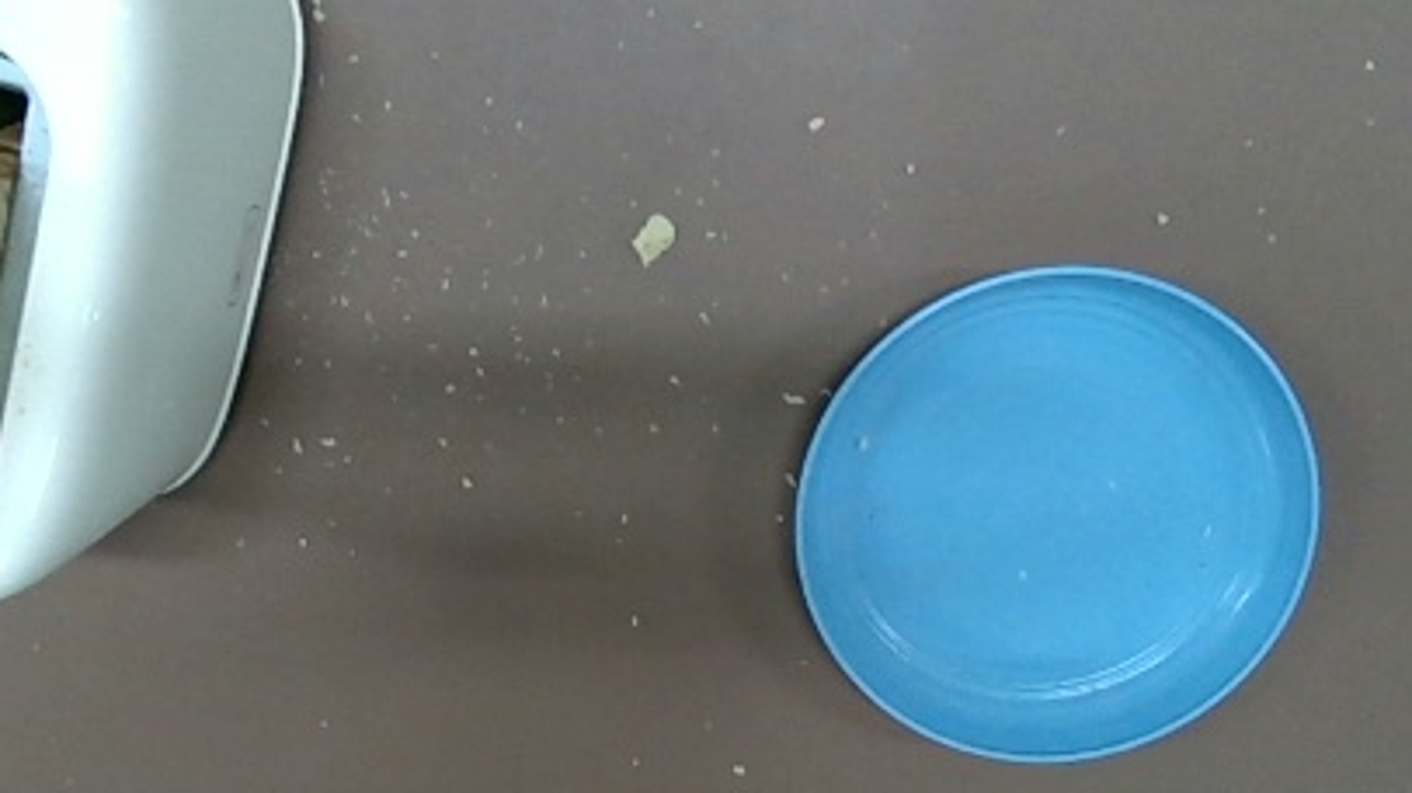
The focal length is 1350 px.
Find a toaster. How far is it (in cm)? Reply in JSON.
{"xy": [67, 1], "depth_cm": 35.5}
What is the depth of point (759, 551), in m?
0.543
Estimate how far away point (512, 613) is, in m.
0.553
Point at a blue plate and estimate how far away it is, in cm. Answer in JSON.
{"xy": [1055, 495], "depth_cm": 52.7}
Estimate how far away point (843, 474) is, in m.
0.526
